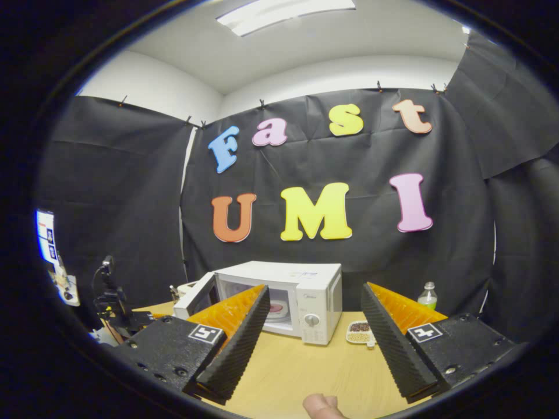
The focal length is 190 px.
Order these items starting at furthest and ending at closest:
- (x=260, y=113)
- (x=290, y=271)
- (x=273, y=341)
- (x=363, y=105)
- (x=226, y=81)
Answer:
(x=226, y=81)
(x=260, y=113)
(x=363, y=105)
(x=290, y=271)
(x=273, y=341)

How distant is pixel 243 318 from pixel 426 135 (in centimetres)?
101.3

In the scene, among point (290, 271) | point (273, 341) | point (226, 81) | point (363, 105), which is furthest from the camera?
point (226, 81)

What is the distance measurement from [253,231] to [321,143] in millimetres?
613

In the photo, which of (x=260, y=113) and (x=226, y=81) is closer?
(x=260, y=113)

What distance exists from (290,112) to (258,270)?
1.00m

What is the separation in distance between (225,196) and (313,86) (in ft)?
3.67

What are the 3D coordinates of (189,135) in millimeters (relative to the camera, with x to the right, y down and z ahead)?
(-646, -577, 1096)

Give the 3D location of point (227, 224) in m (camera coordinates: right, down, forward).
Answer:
(-0.278, 0.092, 0.971)

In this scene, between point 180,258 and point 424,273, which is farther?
point 180,258

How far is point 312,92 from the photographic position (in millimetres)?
1083

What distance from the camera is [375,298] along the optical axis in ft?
0.34

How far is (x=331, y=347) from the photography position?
0.38m

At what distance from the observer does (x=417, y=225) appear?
595mm

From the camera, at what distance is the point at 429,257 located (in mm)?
547

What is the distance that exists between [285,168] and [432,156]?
0.73 meters

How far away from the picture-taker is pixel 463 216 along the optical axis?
491 mm

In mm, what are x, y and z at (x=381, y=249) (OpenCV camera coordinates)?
(403, 186, 651)

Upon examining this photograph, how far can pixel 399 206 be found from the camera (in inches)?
25.50

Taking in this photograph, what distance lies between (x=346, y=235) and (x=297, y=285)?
1.211 feet

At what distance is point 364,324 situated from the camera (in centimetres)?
46.2

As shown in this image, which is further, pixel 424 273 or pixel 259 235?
pixel 259 235

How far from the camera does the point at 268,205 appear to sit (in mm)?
923
